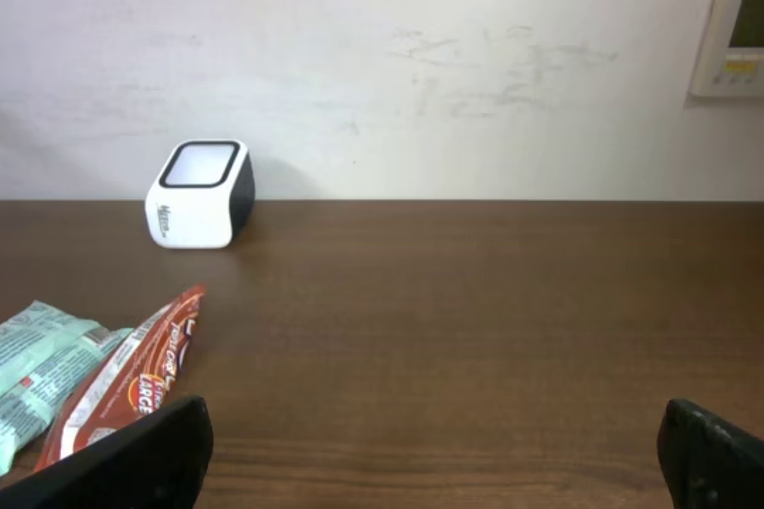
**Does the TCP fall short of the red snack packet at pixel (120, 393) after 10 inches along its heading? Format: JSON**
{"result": false}

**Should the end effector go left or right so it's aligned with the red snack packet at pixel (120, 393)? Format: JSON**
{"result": "left"}

